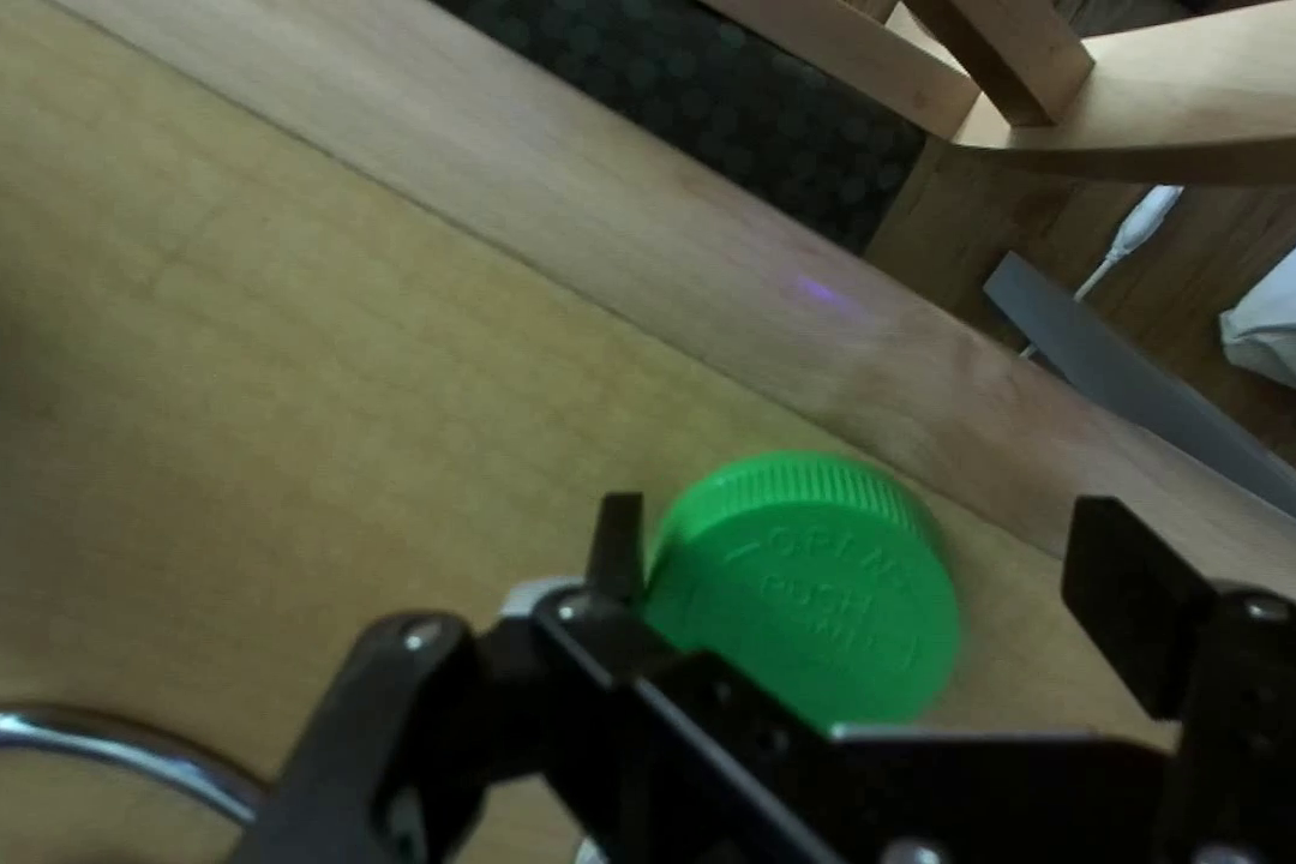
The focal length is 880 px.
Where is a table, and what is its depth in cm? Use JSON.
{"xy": [310, 347], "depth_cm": 16.1}
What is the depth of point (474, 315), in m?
0.158
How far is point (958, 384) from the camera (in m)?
0.166
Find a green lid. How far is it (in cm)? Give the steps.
Pixel: (808, 601)
Edge pixels: (675, 499), (954, 659)
Apparent size = sqrt((954 - 675)^2 + (659 - 499)^2) = 322 px
Real size ≈ 6.0 cm
Depth = focal length * real size / apparent size = 880 * 6.0 / 322 = 16.4 cm
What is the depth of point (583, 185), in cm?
15.1
